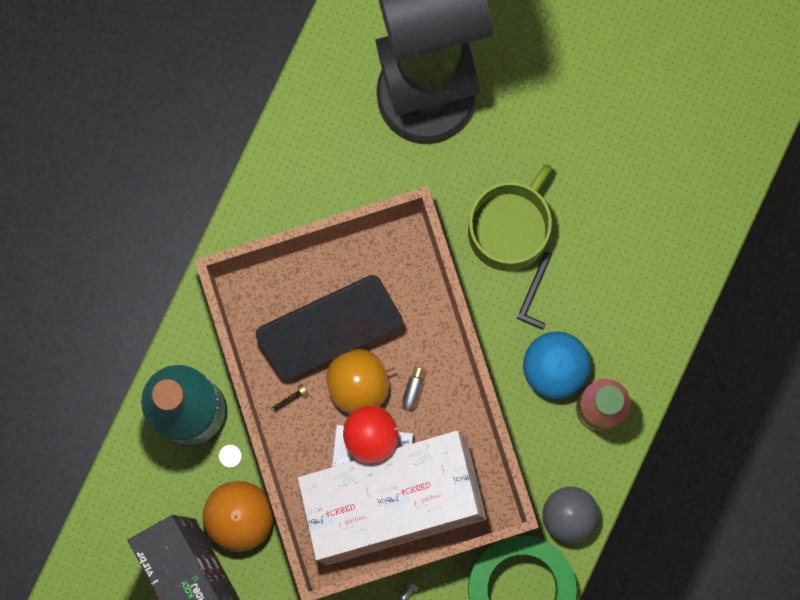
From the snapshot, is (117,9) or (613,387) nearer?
(613,387)

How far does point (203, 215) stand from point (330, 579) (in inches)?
33.99

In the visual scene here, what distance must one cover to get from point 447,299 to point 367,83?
258 millimetres

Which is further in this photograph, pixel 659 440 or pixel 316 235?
pixel 659 440

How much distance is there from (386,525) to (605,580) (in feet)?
2.719

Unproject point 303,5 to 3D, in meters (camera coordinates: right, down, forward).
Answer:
(-0.134, -0.409, 3.541)

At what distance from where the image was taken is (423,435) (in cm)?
279.9

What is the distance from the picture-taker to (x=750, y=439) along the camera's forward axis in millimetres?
3478

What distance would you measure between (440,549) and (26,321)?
1.023m

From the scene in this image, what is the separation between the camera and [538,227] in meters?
2.821

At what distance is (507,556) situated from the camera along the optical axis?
8.993ft

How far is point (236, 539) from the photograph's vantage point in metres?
2.728

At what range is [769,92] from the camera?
283.9 centimetres

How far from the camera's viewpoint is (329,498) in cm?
272.2

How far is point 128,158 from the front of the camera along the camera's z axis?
11.548 ft

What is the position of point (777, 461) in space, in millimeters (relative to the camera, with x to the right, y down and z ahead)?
(515, 220, 3475)

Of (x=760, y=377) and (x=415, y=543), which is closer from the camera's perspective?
(x=415, y=543)

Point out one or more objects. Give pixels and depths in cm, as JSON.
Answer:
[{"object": "box", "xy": [391, 498], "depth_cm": 270.3}, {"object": "ball", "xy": [556, 365], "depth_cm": 273.6}]
